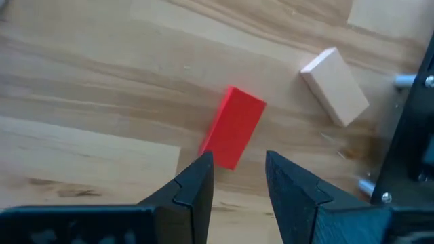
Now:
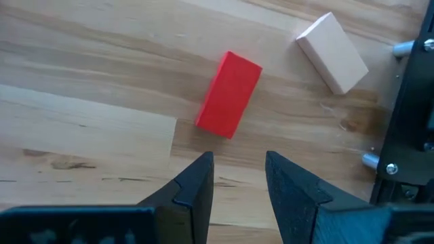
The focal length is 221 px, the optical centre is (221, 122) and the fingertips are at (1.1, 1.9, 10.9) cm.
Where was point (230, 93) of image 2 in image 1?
[235, 127]
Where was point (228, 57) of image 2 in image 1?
[233, 93]
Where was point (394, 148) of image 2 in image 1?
[390, 176]
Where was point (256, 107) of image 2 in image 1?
[259, 137]
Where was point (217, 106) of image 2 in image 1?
[221, 137]
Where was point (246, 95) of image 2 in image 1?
[250, 128]
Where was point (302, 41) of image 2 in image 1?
[307, 75]
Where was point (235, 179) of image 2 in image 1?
[235, 204]
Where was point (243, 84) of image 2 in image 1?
[247, 118]
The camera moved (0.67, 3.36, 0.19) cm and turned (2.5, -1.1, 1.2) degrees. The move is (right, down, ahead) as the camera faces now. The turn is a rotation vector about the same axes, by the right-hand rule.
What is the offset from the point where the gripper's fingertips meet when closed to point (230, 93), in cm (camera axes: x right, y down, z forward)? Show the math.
Same point in image 1: (235, 127)
Lens distortion: small
Corrected for the turn = (235, 127) rotated by (-2.5, 1.1, -1.2) degrees = (240, 136)
Parallax in y = 136 − 93 = 43 px
Pixels from centre = 136 − 122 = 14 px
Depth = (focal length × move down − pixels from centre × move ahead) / parallax = (221 × 3.36 − 14 × 0.19) / 43 = (742.56 − 2.66) / 43 = 739.9 / 43 = 17.2 cm
Right of the camera = (x − centre x) × depth / focal length = (230 − 221) × 17.2 / 221 = 0.7 cm
Down from the camera = (y − centre y) × depth / focal length = (93 − 122) × 17.2 / 221 = -2.3 cm
Offset = (right, down, depth) − fingertips = (0.7, -2.3, 17.2) − (1.1, 1.9, 10.9) = (-0.4, -4.2, 6.3) cm
Between the fingers? no
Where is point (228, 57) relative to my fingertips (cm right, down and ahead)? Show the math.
Same point in image 1: (233, 93)
Lens distortion: small
Corrected for the turn = (233, 93) rotated by (-2.5, 1.1, -1.2) degrees = (237, 102)
Parallax in y = 102 − 57 = 45 px
Pixels from centre = 102 − 122 = -20 px
Depth = (focal length × move down − pixels from centre × move ahead) / parallax = (221 × 3.36 − (-20) × 0.19) / 45 = (742.56 − (-3.8)) / 45 = 746.36 / 45 = 16.6 cm
Right of the camera = (x − centre x) × depth / focal length = (228 − 221) × 16.6 / 221 = 0.5 cm
Down from the camera = (y − centre y) × depth / focal length = (57 − 122) × 16.6 / 221 = -4.9 cm
Offset = (right, down, depth) − fingertips = (0.5, -4.9, 16.6) − (1.1, 1.9, 10.9) = (-0.6, -6.8, 5.7) cm
Between the fingers? no
